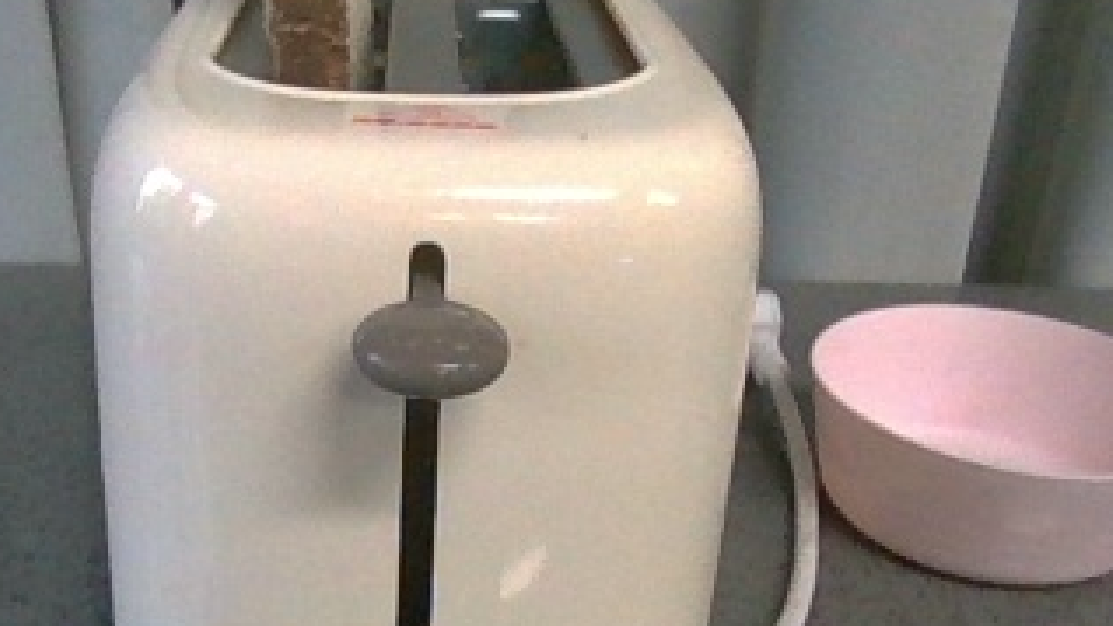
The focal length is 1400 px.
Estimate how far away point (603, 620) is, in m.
0.26
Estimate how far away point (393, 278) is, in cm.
22.0
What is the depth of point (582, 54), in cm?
29.8
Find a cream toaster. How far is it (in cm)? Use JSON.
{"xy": [428, 313], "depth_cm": 20.8}
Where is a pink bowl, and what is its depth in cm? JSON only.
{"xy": [1027, 435], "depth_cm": 46.1}
